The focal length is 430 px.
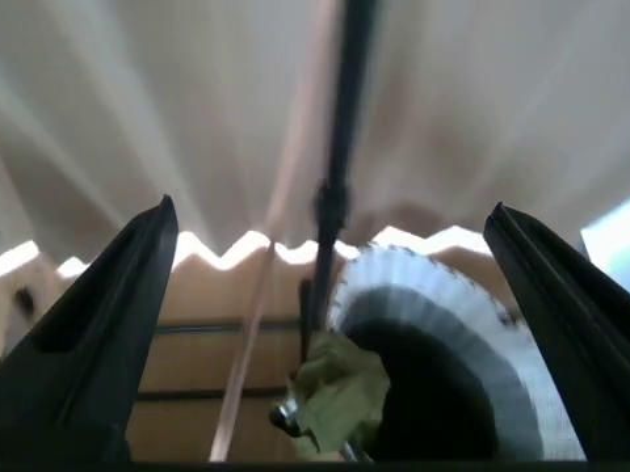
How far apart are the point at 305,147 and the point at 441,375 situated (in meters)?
0.542

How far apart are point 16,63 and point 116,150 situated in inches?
8.63

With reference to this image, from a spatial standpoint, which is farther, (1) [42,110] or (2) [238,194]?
(2) [238,194]

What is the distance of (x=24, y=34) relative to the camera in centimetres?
50.5

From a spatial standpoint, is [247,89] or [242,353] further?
[242,353]

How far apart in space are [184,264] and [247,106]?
528 millimetres

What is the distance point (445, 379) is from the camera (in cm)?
87.9

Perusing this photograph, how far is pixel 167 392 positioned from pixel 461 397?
648mm

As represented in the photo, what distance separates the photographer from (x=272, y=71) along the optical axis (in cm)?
63.3

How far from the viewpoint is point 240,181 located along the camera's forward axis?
91.4 centimetres

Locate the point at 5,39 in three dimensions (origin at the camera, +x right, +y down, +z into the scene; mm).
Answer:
(-380, -241, 508)

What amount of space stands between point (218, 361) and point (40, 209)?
518mm

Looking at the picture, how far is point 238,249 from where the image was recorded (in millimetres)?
1103

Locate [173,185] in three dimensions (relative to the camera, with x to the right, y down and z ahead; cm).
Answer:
(-29.3, -10.4, 88.0)

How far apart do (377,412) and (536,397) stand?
0.304 metres

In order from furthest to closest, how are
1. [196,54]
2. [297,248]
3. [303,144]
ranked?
[297,248] → [303,144] → [196,54]

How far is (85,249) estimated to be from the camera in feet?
3.591

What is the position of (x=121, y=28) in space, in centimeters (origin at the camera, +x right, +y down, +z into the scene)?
(-24.3, -26.1, 52.6)

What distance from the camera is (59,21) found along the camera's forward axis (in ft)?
1.626

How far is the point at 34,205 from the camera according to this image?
34.39 inches

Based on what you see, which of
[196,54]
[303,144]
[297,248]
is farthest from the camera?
[297,248]

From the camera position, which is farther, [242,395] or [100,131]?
[242,395]

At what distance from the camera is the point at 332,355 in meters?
0.546
